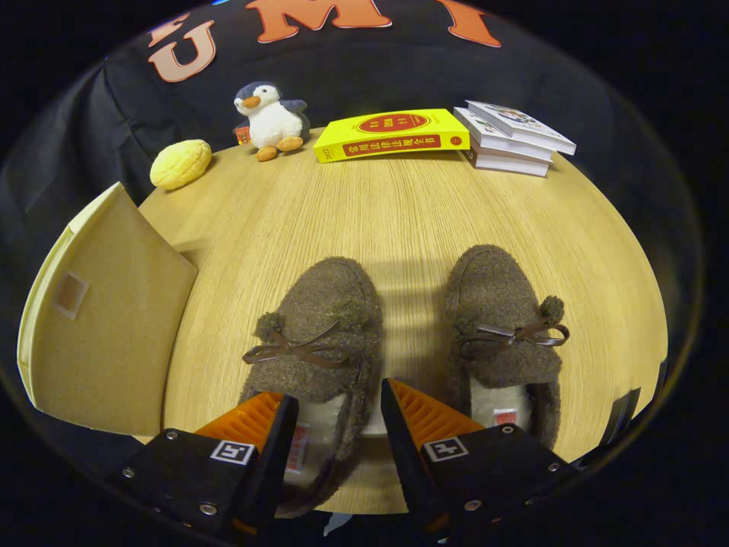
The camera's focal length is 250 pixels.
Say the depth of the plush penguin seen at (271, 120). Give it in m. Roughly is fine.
approximately 0.41 meters
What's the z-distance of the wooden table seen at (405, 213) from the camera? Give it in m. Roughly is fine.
approximately 0.30 meters
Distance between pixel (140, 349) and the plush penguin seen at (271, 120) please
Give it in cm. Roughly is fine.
approximately 52 centimeters
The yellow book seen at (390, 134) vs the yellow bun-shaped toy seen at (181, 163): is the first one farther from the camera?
no
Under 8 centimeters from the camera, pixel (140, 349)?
no
